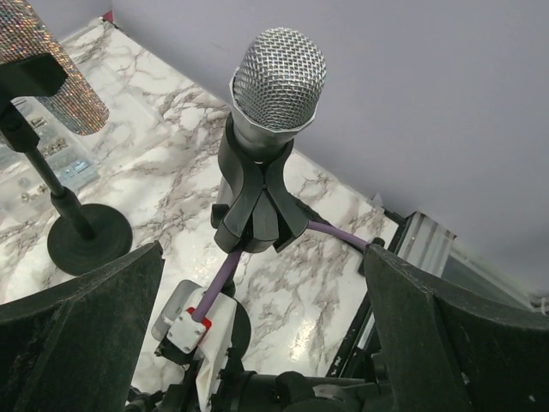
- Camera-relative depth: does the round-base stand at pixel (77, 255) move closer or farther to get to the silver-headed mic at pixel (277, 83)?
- Closer.
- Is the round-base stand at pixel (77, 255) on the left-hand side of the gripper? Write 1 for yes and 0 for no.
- 1
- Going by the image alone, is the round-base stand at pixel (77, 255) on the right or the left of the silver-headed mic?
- Left.
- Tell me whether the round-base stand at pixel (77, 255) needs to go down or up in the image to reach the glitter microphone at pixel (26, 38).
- Up.
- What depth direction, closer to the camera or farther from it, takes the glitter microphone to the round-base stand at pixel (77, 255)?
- Farther.
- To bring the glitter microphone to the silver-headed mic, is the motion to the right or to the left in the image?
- Right.
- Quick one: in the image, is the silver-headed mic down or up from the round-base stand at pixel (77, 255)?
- Up.
